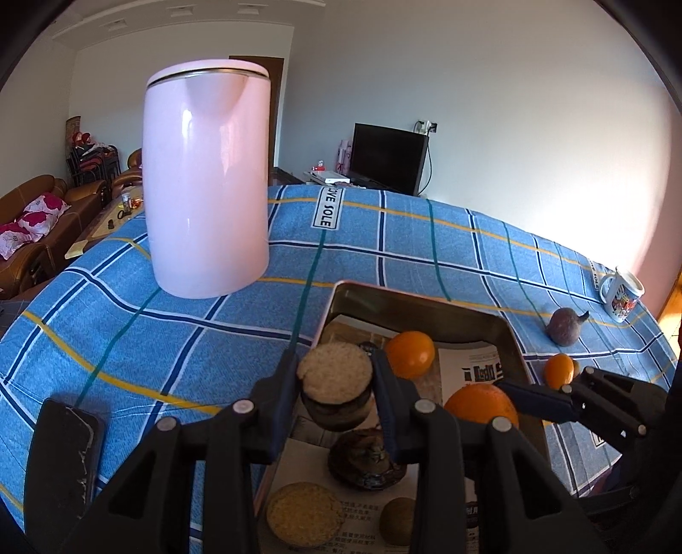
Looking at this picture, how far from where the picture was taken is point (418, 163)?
55.63 inches

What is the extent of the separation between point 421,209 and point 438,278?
0.128 m

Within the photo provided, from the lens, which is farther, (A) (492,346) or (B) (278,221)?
(B) (278,221)

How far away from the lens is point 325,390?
101mm

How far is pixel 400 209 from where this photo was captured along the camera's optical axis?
1.211 ft

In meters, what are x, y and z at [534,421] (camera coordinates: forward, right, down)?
(0.113, 0.127, 0.082)

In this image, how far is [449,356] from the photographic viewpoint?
204mm

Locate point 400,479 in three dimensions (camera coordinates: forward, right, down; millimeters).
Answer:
(109, 35, 100)

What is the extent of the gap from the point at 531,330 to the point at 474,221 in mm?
209

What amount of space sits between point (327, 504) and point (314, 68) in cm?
371.7

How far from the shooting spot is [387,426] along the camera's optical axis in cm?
7.8

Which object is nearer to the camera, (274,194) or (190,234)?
(190,234)

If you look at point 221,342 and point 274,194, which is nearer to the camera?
point 221,342

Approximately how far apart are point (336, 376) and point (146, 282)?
0.797ft

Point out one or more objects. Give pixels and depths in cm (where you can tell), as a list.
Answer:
- kiwi (399, 520)
- blue checked tablecloth (171, 341): 17.8 cm
- halved dark passion fruit (335, 382): 10.4 cm
- dark fruit shell (367, 463): 10.9 cm
- phone (64, 452)
- metal tray (409, 305): 20.0 cm

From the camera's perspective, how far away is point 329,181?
198.7 cm

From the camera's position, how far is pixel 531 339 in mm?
234

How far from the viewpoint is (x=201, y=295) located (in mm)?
228
